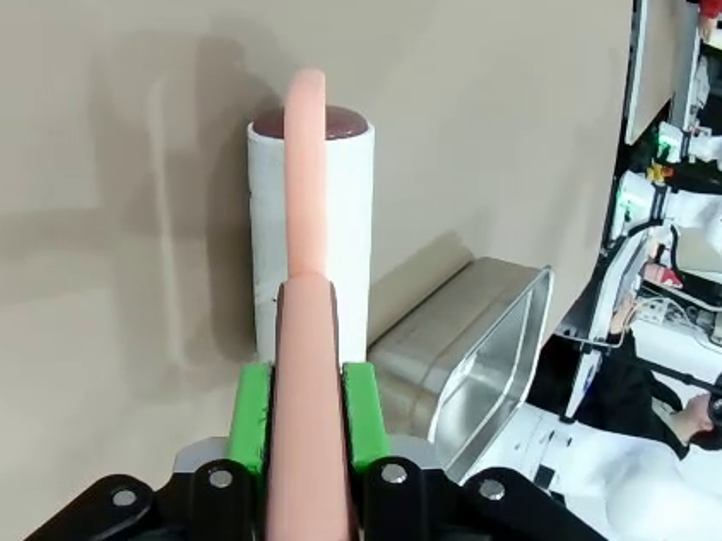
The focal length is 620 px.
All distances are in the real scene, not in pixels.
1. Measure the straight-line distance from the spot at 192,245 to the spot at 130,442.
~0.077 metres
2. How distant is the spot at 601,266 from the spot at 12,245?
~1.899 metres
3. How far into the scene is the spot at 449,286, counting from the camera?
~0.403 metres
